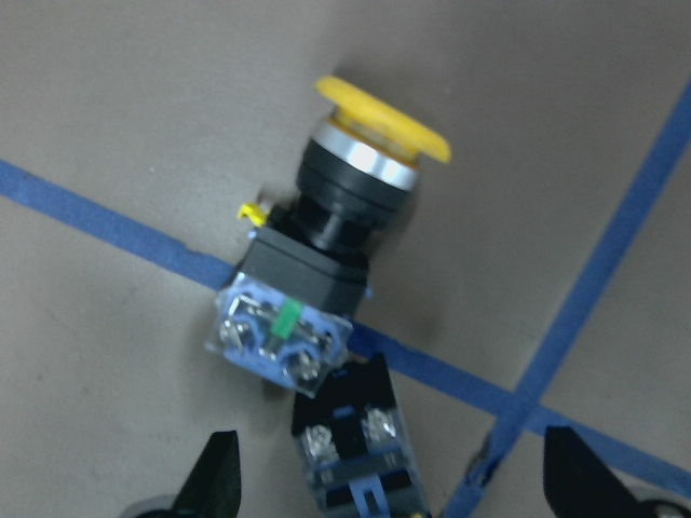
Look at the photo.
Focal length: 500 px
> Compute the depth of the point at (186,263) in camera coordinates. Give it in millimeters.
~155 millimeters
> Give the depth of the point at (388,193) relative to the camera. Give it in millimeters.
~122 millimeters
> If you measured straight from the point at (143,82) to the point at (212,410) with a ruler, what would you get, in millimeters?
~104 millimeters
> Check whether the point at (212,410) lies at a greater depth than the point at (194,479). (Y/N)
Y
